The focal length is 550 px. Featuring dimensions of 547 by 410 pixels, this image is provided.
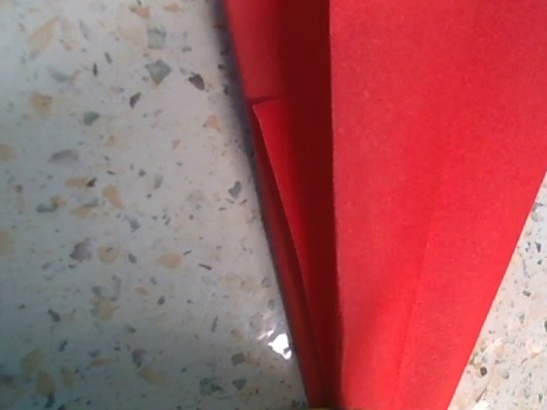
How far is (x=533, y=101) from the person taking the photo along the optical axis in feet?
0.36

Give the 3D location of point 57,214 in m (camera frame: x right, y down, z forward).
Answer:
(-0.028, 0.001, 0.074)

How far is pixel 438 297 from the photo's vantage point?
3.90 inches

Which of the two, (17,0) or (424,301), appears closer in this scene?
(17,0)

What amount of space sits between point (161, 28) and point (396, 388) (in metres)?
0.07

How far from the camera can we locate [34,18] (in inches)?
2.85

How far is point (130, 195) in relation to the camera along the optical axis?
3.05 inches

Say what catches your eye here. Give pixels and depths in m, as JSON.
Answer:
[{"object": "red layers", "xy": [443, 117], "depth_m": 0.095}]

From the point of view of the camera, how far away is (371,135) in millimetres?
86

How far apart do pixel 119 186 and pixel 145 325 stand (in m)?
0.02

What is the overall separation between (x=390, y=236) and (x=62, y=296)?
50mm

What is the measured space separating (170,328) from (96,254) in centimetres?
1.5

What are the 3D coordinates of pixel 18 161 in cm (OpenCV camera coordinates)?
(-3.2, -0.5, 7.2)

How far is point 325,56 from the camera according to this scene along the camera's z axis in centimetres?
8.2

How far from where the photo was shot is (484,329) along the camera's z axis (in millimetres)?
109

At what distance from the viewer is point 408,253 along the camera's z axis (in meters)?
0.09
